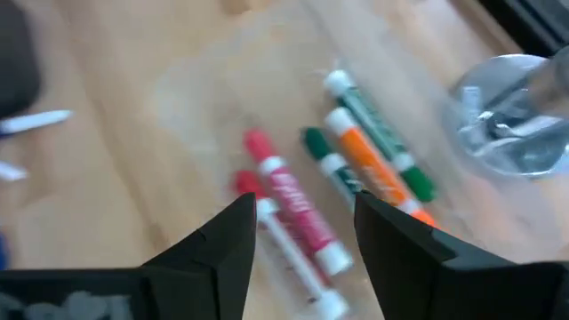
<question>Determine whether the green marker near column 339, row 84 or the orange marker near column 364, row 155 is closer to the gripper's fingertip.</question>
<answer>The orange marker</answer>
<question>How much reach is still needed along the approach axis to get level with the pink dry-erase marker near column 332, row 257?</question>
<answer>6.1 cm</answer>
<question>Which way must you shift to be aligned with the pink dry-erase marker near column 332, row 257: left or right?</question>
<answer>Right</answer>
